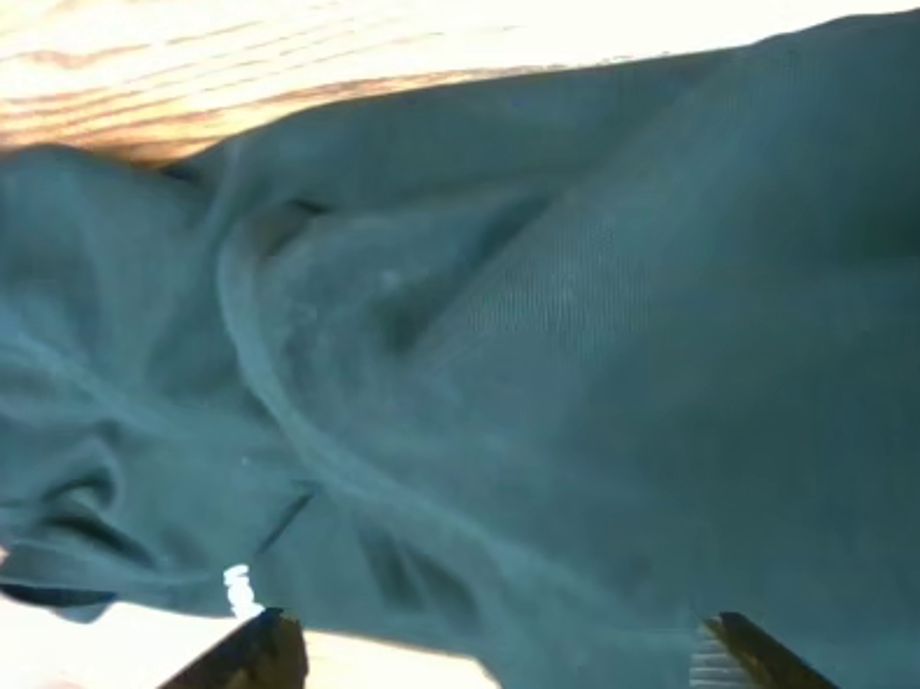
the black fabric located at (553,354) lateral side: right
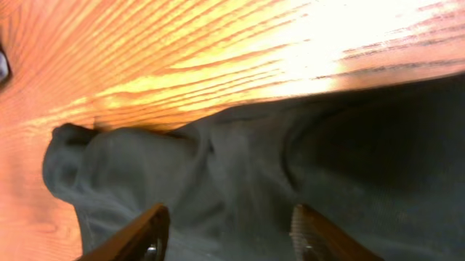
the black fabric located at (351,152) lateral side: right
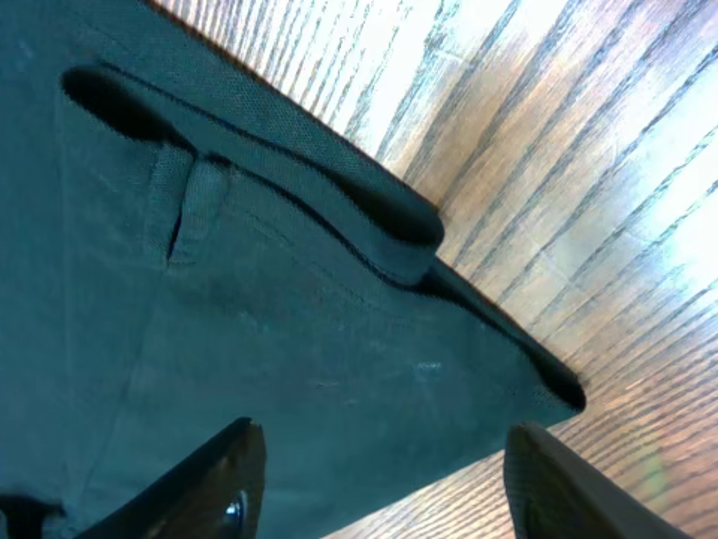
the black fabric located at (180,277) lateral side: left
